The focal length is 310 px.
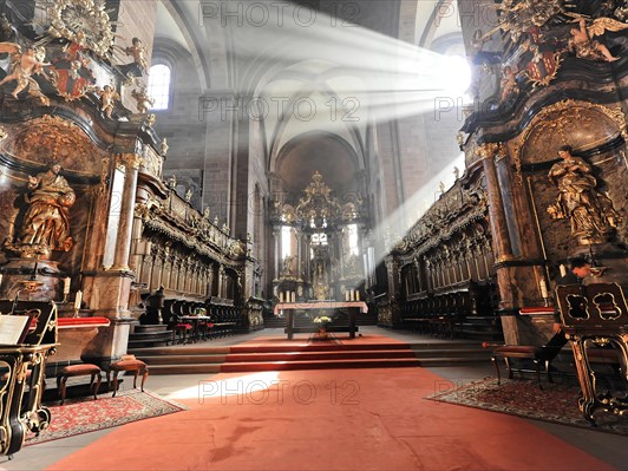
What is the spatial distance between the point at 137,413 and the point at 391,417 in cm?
275

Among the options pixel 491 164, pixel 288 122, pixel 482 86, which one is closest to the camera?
pixel 491 164

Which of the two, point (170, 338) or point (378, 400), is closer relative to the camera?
point (378, 400)

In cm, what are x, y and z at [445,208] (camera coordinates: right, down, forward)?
(430, -89, 1009)

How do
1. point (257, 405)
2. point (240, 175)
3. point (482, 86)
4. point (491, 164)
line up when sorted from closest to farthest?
point (257, 405) → point (491, 164) → point (482, 86) → point (240, 175)

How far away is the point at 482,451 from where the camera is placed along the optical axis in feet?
7.59

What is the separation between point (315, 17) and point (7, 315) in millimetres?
20773

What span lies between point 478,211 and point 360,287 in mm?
13791

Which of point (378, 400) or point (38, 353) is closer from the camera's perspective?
point (38, 353)

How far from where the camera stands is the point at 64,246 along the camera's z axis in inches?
235

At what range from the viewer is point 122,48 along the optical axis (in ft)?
24.6

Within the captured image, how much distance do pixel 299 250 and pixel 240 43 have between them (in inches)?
517

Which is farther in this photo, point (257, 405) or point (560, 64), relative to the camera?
point (560, 64)

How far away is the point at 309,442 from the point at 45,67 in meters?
7.97

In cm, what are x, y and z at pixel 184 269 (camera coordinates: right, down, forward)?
(-439, 116, 1052)

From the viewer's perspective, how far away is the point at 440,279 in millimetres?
10911

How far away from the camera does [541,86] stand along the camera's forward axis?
5.71 meters

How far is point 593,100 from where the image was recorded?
5.37 meters

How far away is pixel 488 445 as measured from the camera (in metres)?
2.41

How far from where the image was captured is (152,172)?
739 cm

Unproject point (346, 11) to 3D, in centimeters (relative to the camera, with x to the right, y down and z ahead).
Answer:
(184, -1264, 1742)

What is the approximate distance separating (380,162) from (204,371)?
1378 cm

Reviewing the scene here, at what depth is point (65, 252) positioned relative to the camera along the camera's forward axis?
6.03m
